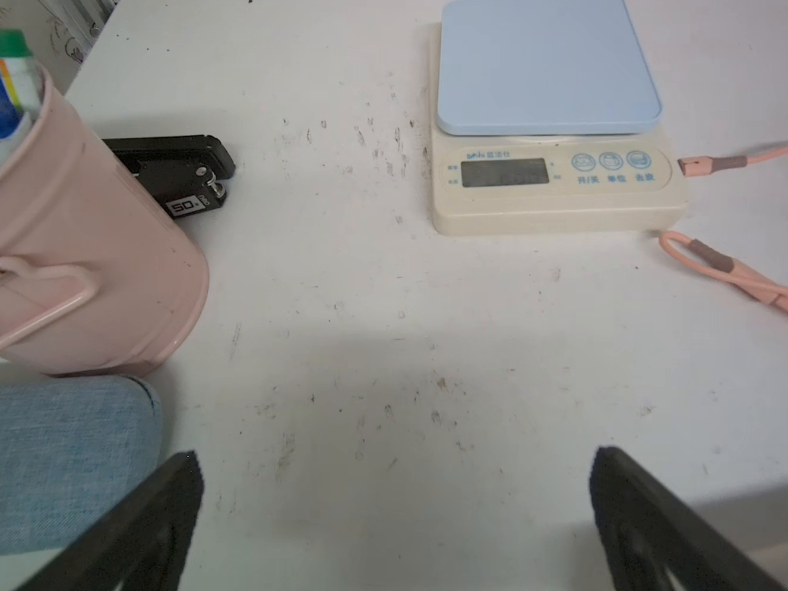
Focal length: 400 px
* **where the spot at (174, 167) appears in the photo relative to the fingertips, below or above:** Above.
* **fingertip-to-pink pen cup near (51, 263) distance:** 5.3 inches.
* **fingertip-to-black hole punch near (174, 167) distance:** 8.8 inches.
